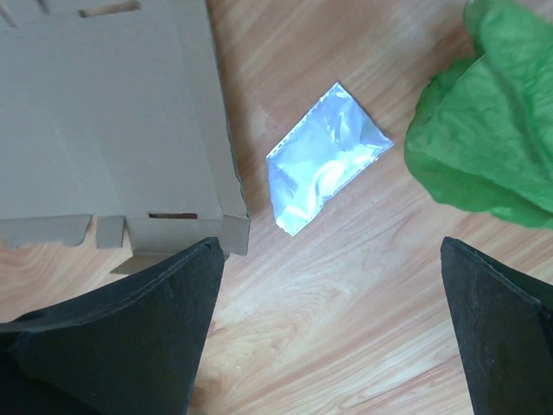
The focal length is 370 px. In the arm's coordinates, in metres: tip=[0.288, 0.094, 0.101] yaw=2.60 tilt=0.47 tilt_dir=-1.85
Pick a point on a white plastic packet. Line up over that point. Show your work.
White plastic packet: pixel (336, 142)
Going straight down, the gripper lands at: (341, 176)
Offset right in the picture ≈ -0.003 m
Offset up in the picture ≈ 0.022 m
Picture right, in the arm's axes = (cos(yaw), sin(yaw)) = (cos(2.60), sin(2.60)) = (-0.857, 0.516)
Picture up, in the arm's axes = (-sin(yaw), cos(yaw)) = (-0.516, -0.857)
Move = offset right * picture right + offset up * picture up = -0.003 * (-0.857, 0.516) + 0.022 * (-0.516, -0.857) = (-0.009, -0.020) m
Target = tip + move = (0.288, 0.094) + (-0.009, -0.020) = (0.279, 0.074) m
Distance to move = sqrt((-0.009)^2 + (-0.020)^2) = 0.022 m
Lined up before moving (within 0.02 m)? 0.022 >= 0.02, so no
